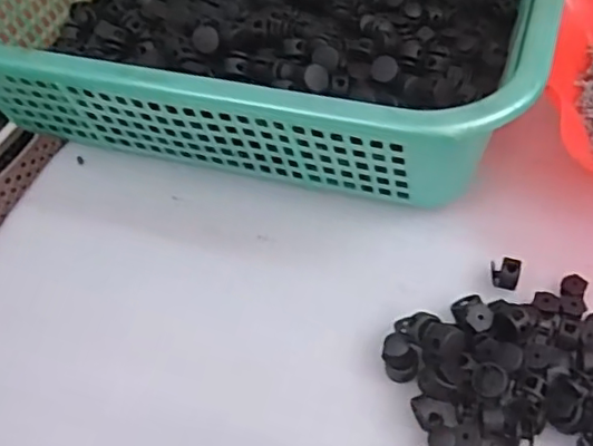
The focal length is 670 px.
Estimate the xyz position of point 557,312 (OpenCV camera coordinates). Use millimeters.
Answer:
(135, 46, 337)

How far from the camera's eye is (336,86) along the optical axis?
0.397 m

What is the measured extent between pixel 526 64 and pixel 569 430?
0.572 feet

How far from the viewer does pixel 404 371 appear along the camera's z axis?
0.332 meters

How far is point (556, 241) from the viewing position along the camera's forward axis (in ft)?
1.223

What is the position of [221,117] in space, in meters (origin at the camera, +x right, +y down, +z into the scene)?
(-0.040, -0.058, 0.375)

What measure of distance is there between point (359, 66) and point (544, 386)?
8.43 inches

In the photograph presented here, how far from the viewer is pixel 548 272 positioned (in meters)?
0.355

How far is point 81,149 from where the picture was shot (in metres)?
0.462

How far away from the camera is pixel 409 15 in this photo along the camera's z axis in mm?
461

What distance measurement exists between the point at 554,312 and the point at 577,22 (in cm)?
20.8

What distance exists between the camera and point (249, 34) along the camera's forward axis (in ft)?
1.363

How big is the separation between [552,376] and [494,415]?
1.51 inches

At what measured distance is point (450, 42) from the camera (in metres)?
0.443

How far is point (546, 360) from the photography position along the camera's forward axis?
0.322 metres

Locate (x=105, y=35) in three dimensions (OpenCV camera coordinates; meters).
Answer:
(-0.126, -0.126, 0.465)
